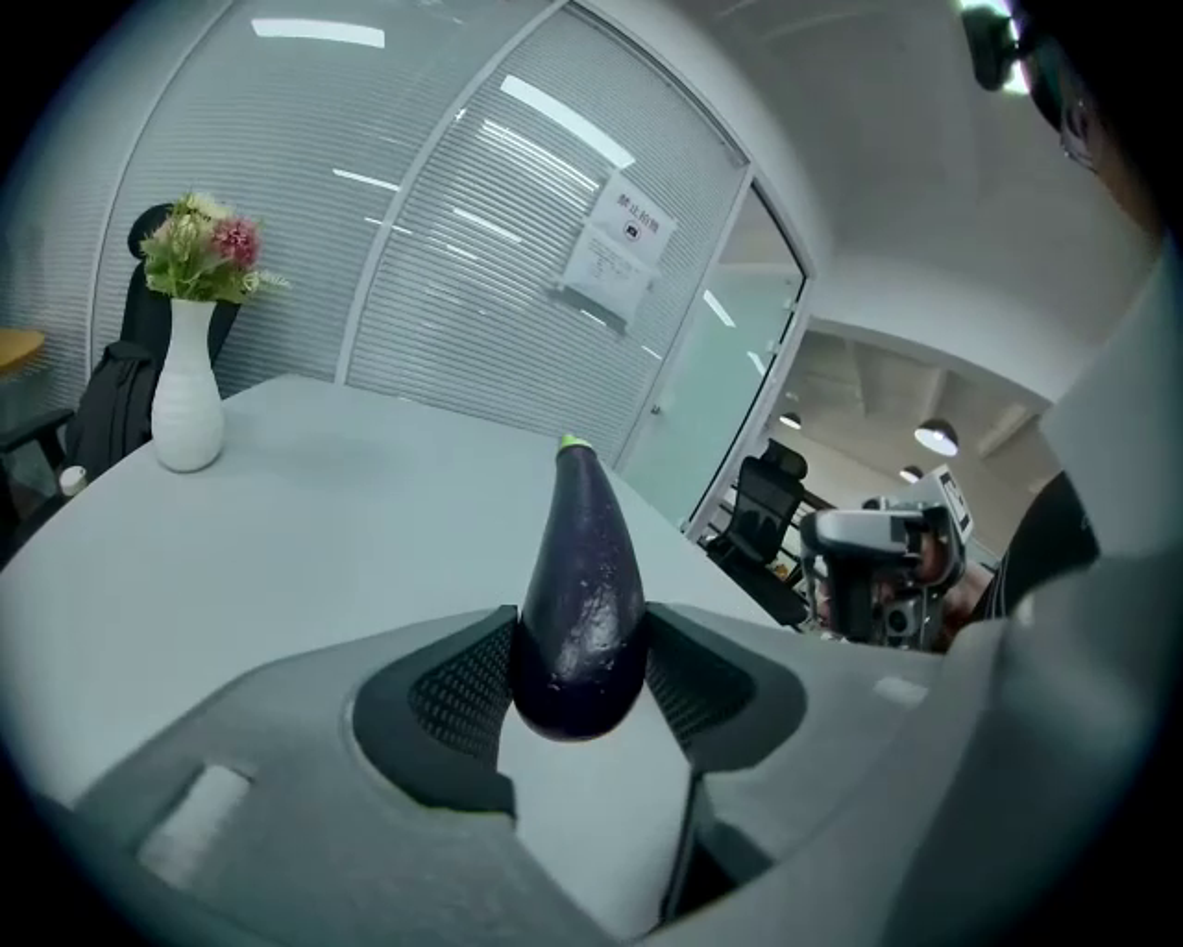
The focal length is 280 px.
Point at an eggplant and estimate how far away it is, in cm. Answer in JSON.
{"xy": [583, 583], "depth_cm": 8.7}
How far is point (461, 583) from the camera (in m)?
0.28
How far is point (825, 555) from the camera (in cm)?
15.1
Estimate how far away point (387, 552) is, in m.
0.27
